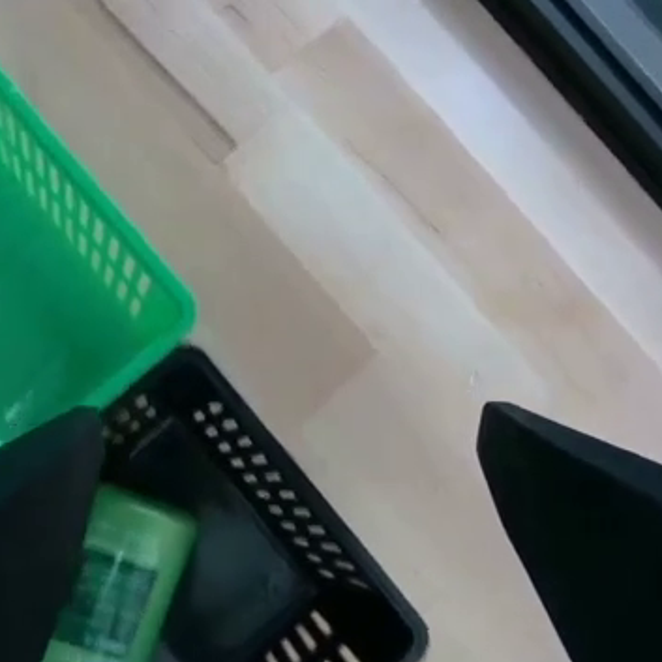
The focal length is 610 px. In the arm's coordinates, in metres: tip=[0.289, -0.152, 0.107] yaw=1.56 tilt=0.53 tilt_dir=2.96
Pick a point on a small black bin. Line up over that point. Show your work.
Small black bin: pixel (269, 516)
Going straight down, the gripper lands at: (259, 438)
Offset right in the image ≈ 0.009 m
Offset up in the image ≈ -0.028 m
Image right, in the arm's axes = (cos(yaw), sin(yaw)) = (cos(1.56), sin(1.56)) = (0.011, 1.000)
Image up, in the arm's axes = (-sin(yaw), cos(yaw)) = (-1.000, 0.011)
Move = offset right × image right + offset up × image up = 0.009 × (0.011, 1.000) + (-0.028) × (-1.000, 0.011) = (0.028, 0.009) m
Goal = tip + move = (0.289, -0.152) + (0.028, 0.009) = (0.317, -0.143) m
Length of the move = √(0.028² + 0.009²) = 0.029 m
Lined up before the move (within 0.02 m)? 0.029 ≥ 0.02, so no
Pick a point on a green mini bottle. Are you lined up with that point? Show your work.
Green mini bottle: pixel (109, 582)
Going straight down, the gripper lands at: (259, 438)
Offset right in the image ≈ -0.043 m
Offset up in the image ≈ -0.044 m
Image right, in the arm's axes = (cos(yaw), sin(yaw)) = (cos(1.56), sin(1.56)) = (0.011, 1.000)
Image up, in the arm's axes = (-sin(yaw), cos(yaw)) = (-1.000, 0.011)
Move = offset right × image right + offset up × image up = -0.043 × (0.011, 1.000) + (-0.044) × (-1.000, 0.011) = (0.044, -0.043) m
Goal = tip + move = (0.289, -0.152) + (0.044, -0.043) = (0.333, -0.195) m
Length of the move = √(0.044² + (-0.043)²) = 0.062 m
Lined up (within 0.02 m)? 0.062 ≥ 0.02, so no
